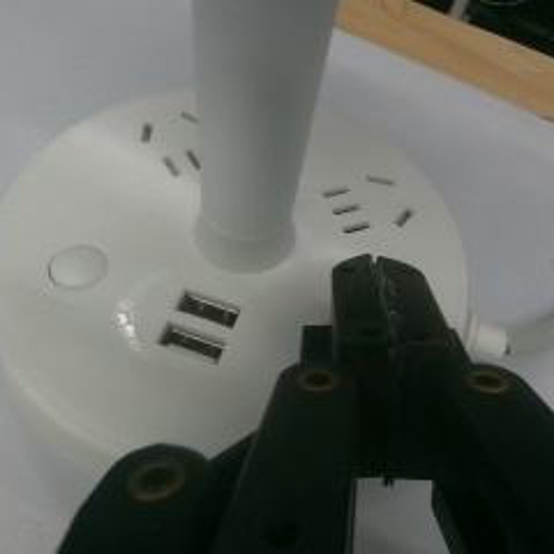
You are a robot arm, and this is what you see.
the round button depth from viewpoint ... 11 centimetres
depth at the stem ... 8 centimetres
